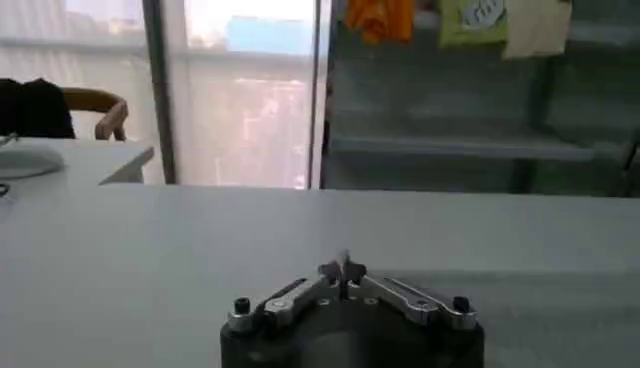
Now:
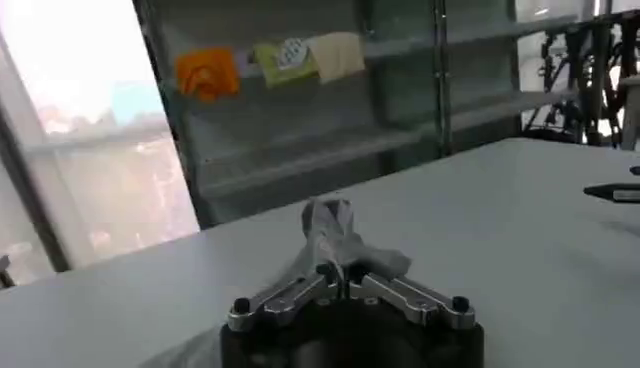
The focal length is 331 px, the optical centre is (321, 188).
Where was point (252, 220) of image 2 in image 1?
[427, 198]
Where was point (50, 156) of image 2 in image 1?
[186, 62]
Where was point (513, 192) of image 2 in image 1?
out of view
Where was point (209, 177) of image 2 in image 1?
[339, 128]
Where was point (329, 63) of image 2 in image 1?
[523, 35]
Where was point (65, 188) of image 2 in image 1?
[191, 97]
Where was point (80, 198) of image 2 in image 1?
[200, 111]
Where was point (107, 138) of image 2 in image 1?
[241, 59]
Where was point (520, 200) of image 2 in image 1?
out of view
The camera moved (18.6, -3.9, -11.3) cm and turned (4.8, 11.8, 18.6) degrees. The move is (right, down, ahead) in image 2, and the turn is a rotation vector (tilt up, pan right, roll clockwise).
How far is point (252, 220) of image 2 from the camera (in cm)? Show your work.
In image 1: (427, 198)
Lens distortion: small
Without the rotation = (427, 198) rotated by (-4.8, -11.8, -18.6) degrees = (359, 202)
Shift in x = 359 - 252 = 107 px
Pixels from centre = 359 - 321 = 38 px
Depth = (focal length × move right - pixels from centre × move ahead) / shift = (331 × 18.6 - 38 × (-11.3)) / 107 = (6156.6 - (-429.4)) / 107 = 6586 / 107 = 61.6 cm
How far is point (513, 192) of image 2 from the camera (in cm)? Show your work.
In image 1: out of view, so can't triangulate
Depth ≈ 54.7 cm
